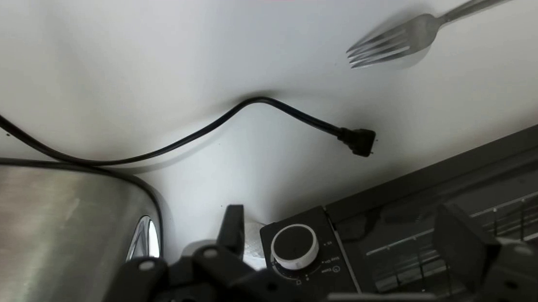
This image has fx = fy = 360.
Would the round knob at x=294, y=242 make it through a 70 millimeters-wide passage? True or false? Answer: True
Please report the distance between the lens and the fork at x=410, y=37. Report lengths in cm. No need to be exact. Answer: Approximately 30 centimeters.
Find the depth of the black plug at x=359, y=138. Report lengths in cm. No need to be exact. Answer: Maybe 32 centimeters.
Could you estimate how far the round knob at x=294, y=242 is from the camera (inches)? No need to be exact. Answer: Depth: 12 inches.
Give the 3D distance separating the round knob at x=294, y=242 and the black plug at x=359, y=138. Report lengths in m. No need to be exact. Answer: Approximately 0.11 meters.
